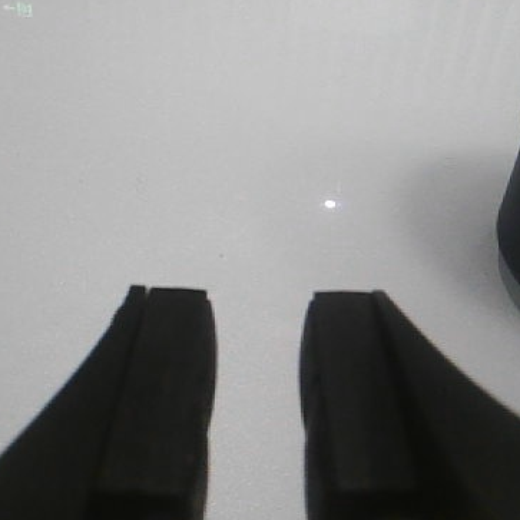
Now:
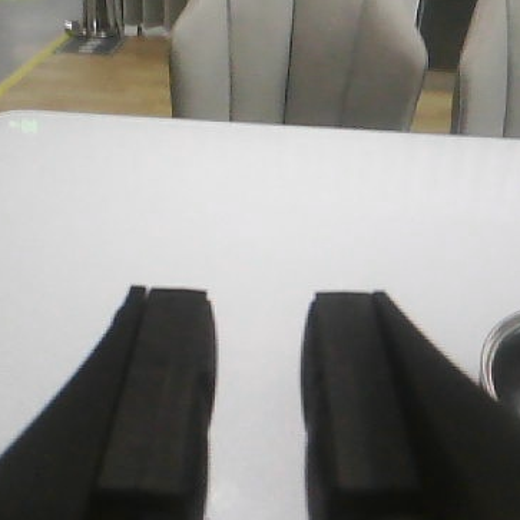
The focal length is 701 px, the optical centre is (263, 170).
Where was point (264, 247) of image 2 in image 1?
[275, 37]
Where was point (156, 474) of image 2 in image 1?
on the gripper
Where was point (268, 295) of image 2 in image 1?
[280, 76]
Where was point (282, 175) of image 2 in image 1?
out of view
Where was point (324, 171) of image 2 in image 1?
out of view
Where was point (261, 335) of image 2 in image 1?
[272, 108]
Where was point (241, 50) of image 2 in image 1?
out of view
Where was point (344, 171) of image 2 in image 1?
out of view
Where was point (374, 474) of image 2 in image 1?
on the gripper
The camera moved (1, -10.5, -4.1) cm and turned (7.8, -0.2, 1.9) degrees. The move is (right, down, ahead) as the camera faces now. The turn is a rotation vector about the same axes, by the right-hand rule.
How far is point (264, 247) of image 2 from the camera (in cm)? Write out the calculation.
Match in image 1: (275, 37)
Lens distortion: small
Corrected for the turn = (275, 37) rotated by (-7.8, 0.2, -1.9) degrees = (274, 134)
Parallax in y = 134 - 247 = -113 px
Pixels from centre = 134 - 170 = -36 px
Depth = (focal length * move down - pixels from centre * move ahead) / parallax = (701 * (-10.5) - (-36) * (-4.1)) / (-113) = (-7360.5 - 147.6) / (-113) = -7508.1 / (-113) = 66.4 cm
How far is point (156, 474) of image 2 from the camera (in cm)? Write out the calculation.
Match in image 1: it moves with the camera, so can't triangulate
Depth: about 7.5 cm
